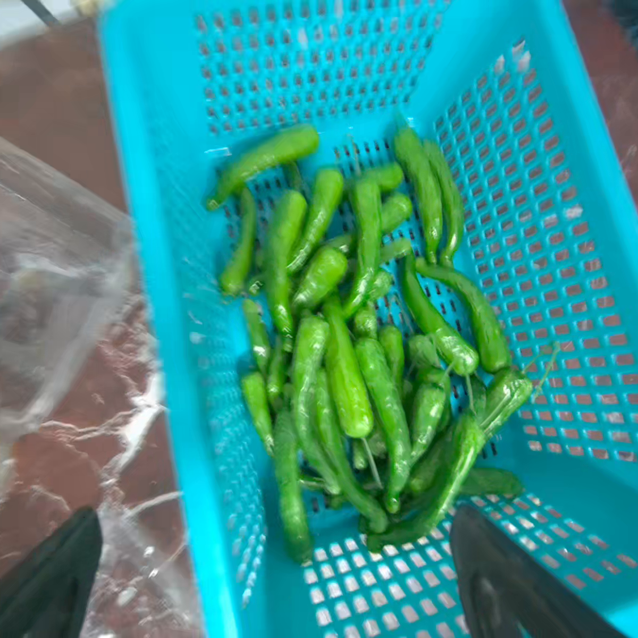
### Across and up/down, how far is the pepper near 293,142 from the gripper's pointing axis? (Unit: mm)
16mm right, 76mm up

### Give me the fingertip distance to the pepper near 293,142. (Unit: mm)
260mm

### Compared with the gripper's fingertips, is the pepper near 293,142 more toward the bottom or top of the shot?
top

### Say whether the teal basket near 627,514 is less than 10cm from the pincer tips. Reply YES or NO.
NO

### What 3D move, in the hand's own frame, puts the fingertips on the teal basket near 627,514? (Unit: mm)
200mm right, 96mm down, 70mm forward

